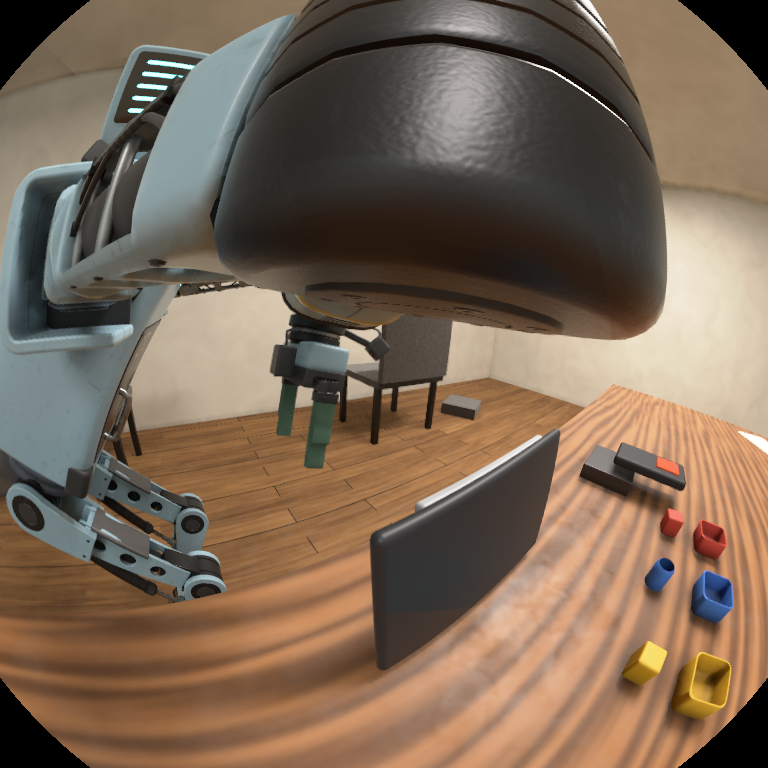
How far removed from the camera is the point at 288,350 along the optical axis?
313 mm

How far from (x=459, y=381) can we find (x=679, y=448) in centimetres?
362.1

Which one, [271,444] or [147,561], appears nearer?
[147,561]

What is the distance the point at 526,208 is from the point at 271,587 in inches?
11.74

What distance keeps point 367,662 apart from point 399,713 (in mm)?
51

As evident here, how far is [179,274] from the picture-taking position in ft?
0.37

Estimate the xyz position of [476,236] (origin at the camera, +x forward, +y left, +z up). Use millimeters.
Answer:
(20, -7, 11)

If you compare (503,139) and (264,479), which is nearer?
(503,139)

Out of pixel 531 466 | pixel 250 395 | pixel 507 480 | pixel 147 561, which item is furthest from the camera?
pixel 250 395

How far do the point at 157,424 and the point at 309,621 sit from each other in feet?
8.04

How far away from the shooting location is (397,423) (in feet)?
8.20

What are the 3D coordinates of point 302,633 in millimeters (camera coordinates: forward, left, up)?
(167, 65, -201)

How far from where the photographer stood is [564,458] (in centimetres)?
48.5

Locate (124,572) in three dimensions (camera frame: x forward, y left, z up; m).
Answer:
(0.331, 0.527, -0.382)

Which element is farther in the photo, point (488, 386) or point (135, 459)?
point (488, 386)

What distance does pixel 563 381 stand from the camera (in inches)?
140.24

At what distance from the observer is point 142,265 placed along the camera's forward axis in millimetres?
62

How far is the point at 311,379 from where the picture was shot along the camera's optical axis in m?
0.29

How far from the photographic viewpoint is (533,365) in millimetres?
3924

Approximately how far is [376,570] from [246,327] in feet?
7.89

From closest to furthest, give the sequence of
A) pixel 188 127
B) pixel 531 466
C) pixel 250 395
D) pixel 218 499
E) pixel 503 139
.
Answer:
pixel 503 139 < pixel 188 127 < pixel 531 466 < pixel 218 499 < pixel 250 395

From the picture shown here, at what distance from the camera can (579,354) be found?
3.33 m

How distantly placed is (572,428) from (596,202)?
78.8 cm
